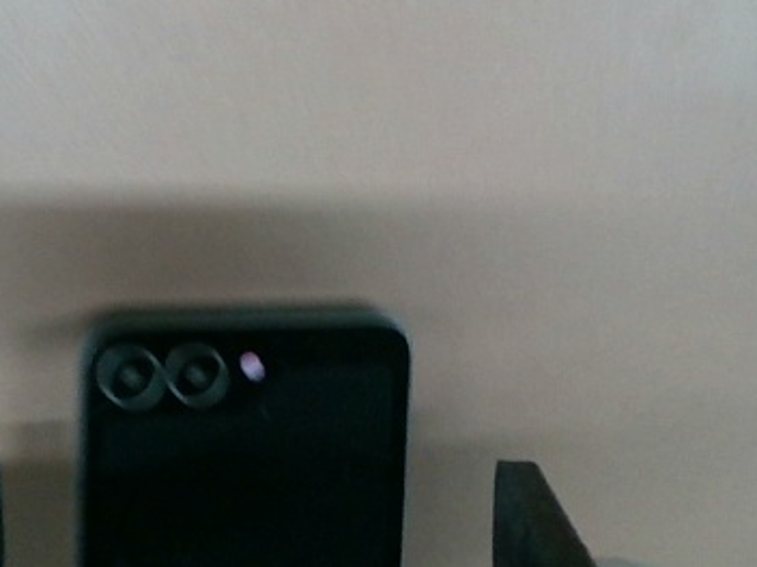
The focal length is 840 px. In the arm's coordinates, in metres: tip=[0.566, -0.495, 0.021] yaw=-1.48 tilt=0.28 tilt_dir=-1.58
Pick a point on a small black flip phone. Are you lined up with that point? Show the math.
Small black flip phone: pixel (244, 501)
Going straight down, the gripper lands at: (239, 460)
Error right in the image ≈ 0.000 m
Error up in the image ≈ -0.009 m
Image right, in the arm's axes = (cos(yaw), sin(yaw)) = (cos(-1.48), sin(-1.48)) = (0.091, -0.996)
Image up, in the arm's axes = (-sin(yaw), cos(yaw)) = (0.996, 0.091)
Move = error right × image right + error up × image up = 0.000 × (0.091, -0.996) + (-0.009) × (0.996, 0.091) = (-0.009, -0.001) m
Goal = tip + move = (0.566, -0.495) + (-0.009, -0.001) = (0.557, -0.496) m
Distance to move = √((-0.009)² + (-0.001)²) = 0.009 m
Lined up (within 0.02 m)? 0.009 < 0.02, so yes
